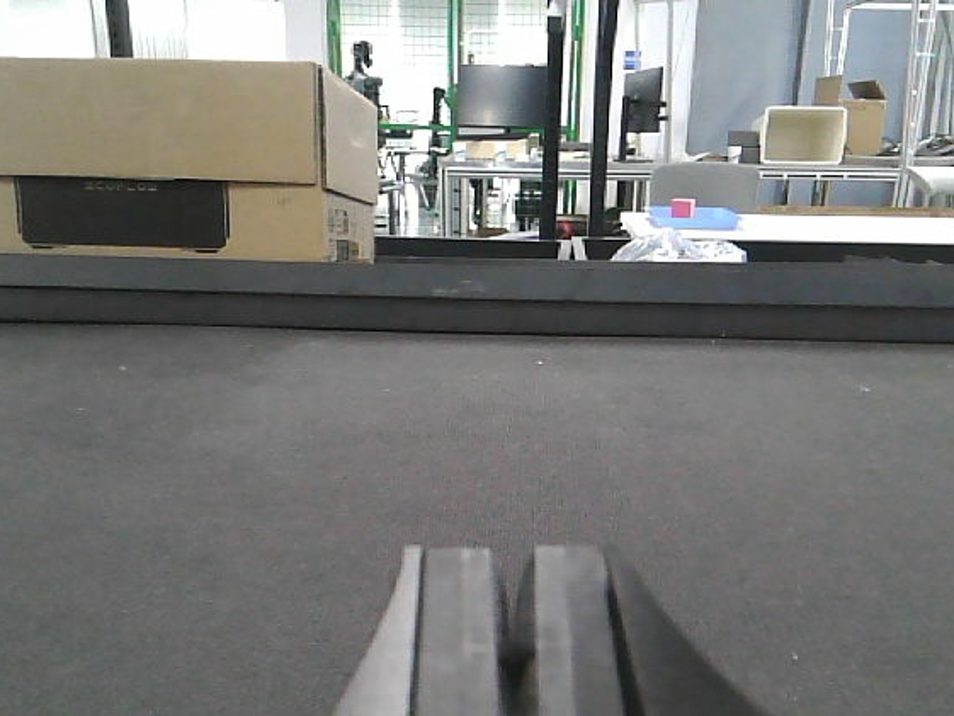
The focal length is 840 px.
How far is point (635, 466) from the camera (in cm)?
59.2
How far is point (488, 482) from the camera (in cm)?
56.7
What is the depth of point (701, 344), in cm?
88.8
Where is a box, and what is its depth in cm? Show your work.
Location: (101, 157)
Endpoints: (169, 255), (174, 59)
Span in pixels = √((174 - 169)² + (255 - 59)²) = 196 px
Actual span ≈ 20.9 cm
Distance = focal length × actual span / span in pixels = 840 × 20.9 / 196 = 89.6 cm
